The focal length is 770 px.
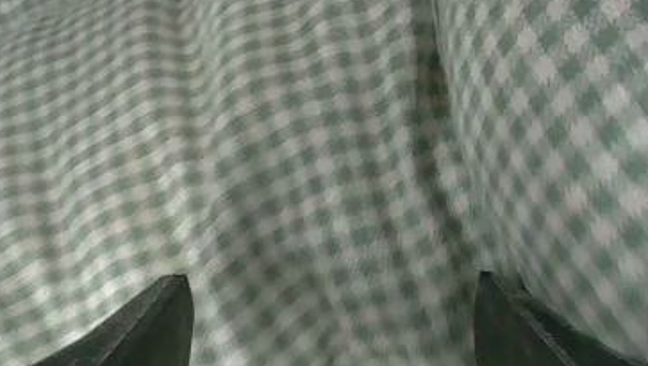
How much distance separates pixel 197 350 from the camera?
0.575ft

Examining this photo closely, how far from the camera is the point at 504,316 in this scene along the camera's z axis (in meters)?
0.126

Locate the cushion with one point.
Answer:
(304, 166)

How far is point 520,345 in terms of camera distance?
115 mm

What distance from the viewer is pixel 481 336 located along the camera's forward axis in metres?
0.145

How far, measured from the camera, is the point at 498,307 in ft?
0.428
